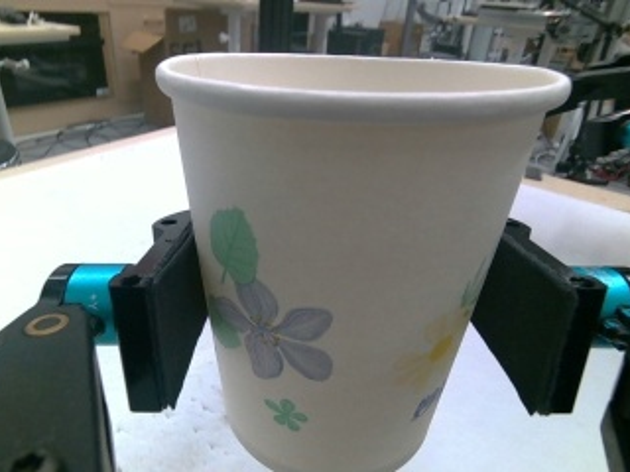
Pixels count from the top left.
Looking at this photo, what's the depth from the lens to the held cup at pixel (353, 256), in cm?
The held cup at pixel (353, 256) sits about 6.4 centimeters away.
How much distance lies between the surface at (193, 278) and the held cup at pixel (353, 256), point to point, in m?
Best guess: 0.038 meters.
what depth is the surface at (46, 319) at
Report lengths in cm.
6.5 centimeters, roughly.
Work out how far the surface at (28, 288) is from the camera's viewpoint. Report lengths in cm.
Depth: 25.1 centimeters.
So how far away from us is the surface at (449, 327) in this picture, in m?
The depth is 0.080 meters.
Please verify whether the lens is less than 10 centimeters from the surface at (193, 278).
yes
